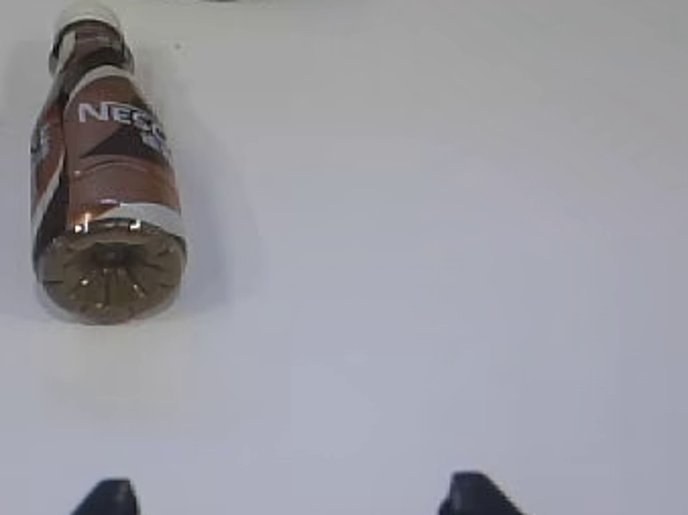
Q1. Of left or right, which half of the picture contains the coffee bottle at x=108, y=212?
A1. left

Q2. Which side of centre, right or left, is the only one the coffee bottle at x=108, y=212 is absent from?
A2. right

